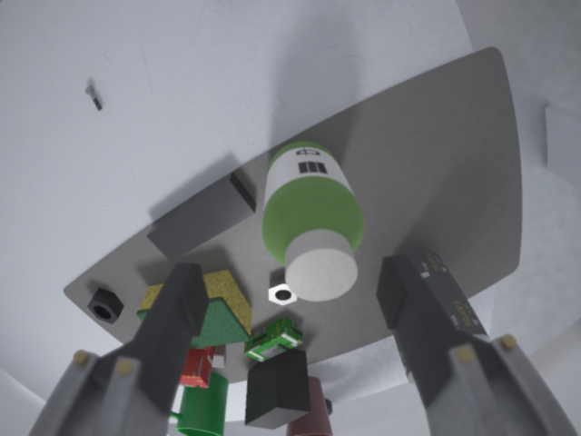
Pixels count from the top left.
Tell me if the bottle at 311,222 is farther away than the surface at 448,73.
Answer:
No.
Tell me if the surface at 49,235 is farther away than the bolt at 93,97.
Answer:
Yes.
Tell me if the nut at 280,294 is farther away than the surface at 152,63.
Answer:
Yes.
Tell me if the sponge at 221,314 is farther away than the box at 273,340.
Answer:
No.
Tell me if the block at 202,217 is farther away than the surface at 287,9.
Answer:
Yes.
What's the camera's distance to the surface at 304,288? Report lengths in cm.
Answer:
Somewhere near 11.4 cm.
